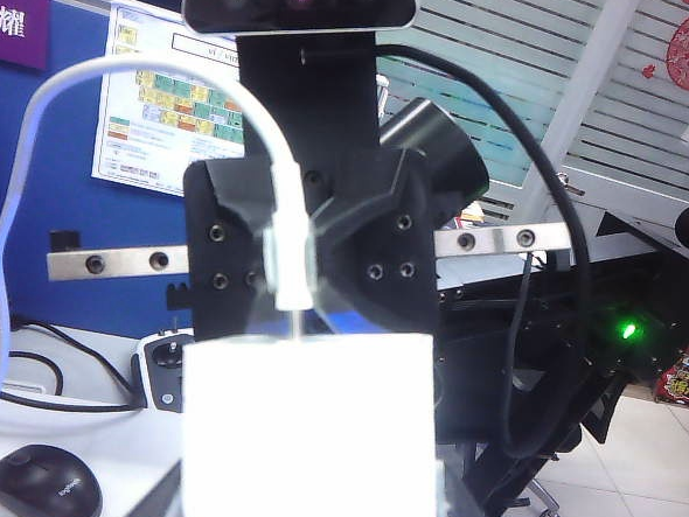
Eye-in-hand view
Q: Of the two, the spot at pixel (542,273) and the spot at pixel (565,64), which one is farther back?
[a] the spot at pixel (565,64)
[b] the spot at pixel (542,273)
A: [a]
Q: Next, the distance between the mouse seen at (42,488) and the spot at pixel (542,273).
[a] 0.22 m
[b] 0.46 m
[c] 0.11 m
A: [b]
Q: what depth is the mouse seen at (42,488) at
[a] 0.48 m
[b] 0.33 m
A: [a]
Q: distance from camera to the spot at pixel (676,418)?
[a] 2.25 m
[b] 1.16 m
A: [a]
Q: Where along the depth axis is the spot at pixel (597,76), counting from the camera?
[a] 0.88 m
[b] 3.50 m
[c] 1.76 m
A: [c]
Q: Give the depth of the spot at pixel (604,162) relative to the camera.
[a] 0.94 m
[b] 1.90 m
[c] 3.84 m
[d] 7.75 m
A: [b]
